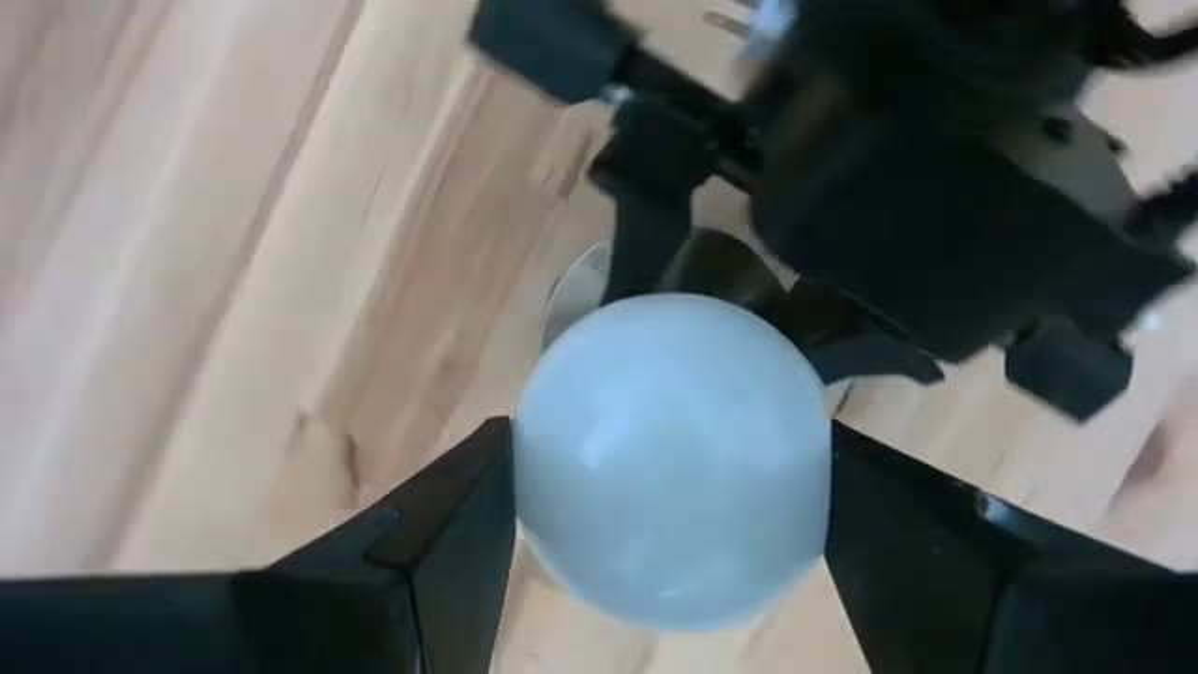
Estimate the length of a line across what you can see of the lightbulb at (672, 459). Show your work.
True span ~ 5.2 cm
Edge pixels: (672, 294), (672, 628)
Apparent span = 628 - 294 = 334 px
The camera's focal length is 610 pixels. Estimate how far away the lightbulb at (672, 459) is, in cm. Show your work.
Distance from the camera = focal length * true span / apparent span = 610 * 5.2 / 334 = 9.5 cm
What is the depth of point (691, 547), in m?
0.089
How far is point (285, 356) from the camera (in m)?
0.217
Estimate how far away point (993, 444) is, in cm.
23.8
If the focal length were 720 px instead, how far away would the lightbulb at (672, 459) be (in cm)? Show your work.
Distance from the camera = focal length * true span / apparent span = 720 * 5.2 / 334 = 11.2 cm
